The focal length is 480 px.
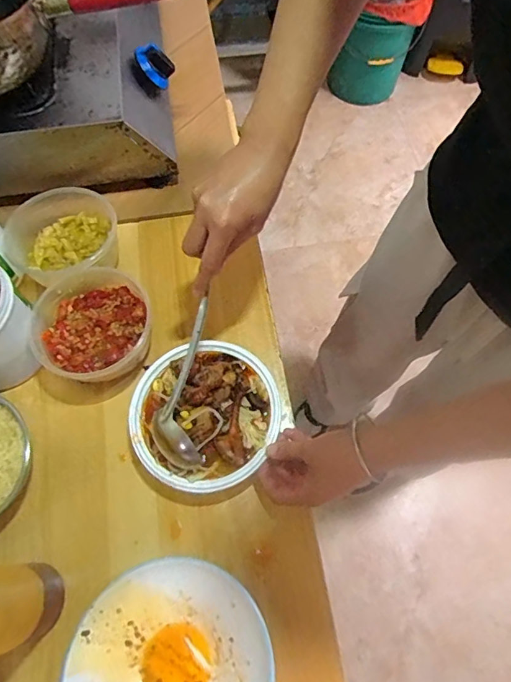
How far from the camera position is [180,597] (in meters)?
0.470

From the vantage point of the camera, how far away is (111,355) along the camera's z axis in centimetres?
55.8

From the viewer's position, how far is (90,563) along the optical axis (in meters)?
0.518

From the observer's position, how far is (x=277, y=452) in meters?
0.486

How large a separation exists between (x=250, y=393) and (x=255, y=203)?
203 mm

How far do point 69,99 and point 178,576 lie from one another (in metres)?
0.536

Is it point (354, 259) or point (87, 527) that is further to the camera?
point (354, 259)

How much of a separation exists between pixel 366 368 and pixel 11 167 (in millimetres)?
674

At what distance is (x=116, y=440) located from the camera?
0.557m

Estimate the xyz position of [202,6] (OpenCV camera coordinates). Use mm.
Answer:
(-88, -565, 783)

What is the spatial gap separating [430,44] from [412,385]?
1.395 m

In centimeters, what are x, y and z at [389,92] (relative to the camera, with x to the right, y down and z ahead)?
(48.9, -90.4, 167.4)

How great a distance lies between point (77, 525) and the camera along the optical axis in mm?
533

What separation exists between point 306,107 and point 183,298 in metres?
0.285

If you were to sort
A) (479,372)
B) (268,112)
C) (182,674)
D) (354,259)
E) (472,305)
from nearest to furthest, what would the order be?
1. (268,112)
2. (182,674)
3. (472,305)
4. (479,372)
5. (354,259)

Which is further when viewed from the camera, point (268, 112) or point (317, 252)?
point (317, 252)

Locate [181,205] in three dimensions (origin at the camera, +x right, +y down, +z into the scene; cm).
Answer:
(-10.5, -19.8, 69.0)

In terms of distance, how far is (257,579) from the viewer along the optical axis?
499 mm

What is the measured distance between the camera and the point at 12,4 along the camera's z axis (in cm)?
64.9

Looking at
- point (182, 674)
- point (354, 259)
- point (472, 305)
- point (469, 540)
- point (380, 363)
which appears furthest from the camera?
point (354, 259)

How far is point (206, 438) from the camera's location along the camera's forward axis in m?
0.503

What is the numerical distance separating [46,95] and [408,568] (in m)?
1.194

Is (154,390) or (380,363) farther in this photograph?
(380,363)
